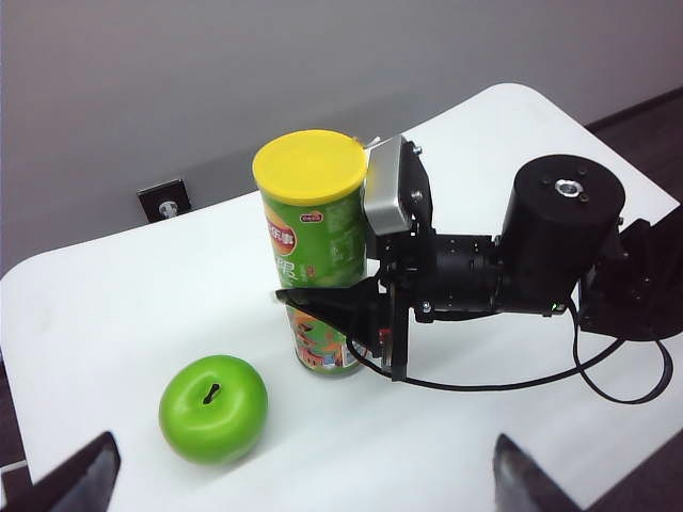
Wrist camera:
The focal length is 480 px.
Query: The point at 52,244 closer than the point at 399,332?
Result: Nope.
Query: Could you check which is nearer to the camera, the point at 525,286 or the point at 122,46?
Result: point at 525,286
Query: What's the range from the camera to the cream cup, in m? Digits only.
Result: Not visible.
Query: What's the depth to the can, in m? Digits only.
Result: 0.315
